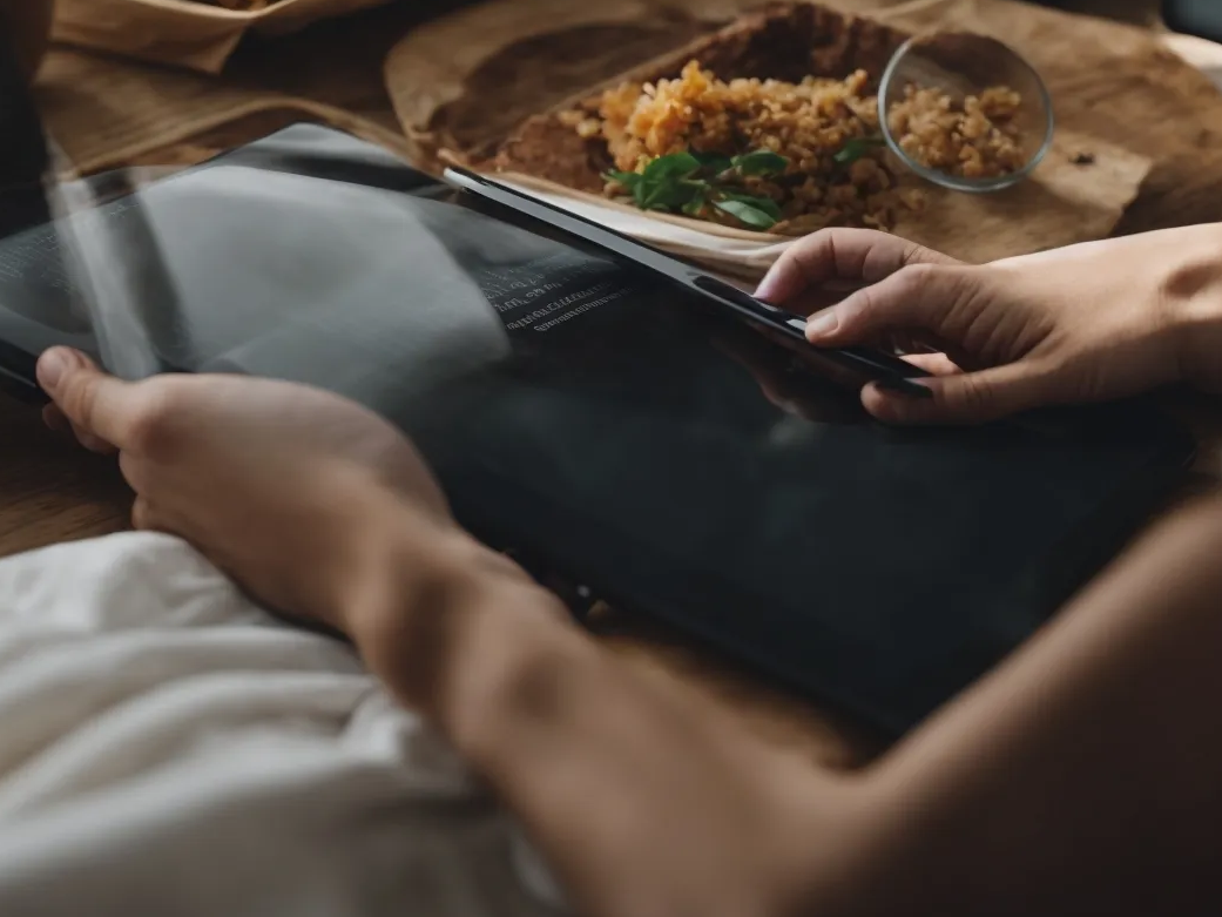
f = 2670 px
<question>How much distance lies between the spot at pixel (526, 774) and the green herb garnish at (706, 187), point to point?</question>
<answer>27.7 cm</answer>
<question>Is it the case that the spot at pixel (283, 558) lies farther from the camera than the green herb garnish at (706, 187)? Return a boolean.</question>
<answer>false</answer>
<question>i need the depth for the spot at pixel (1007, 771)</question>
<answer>53.4 cm</answer>
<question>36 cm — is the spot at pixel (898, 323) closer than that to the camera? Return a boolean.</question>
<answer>false</answer>
